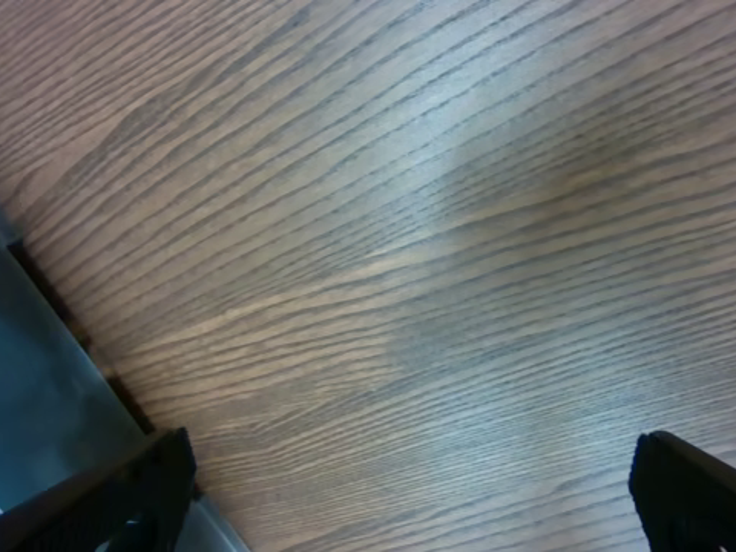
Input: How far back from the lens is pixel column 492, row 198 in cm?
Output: 23.8
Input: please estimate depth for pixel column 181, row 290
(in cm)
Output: 30.5
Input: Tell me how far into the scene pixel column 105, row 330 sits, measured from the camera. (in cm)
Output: 33.1
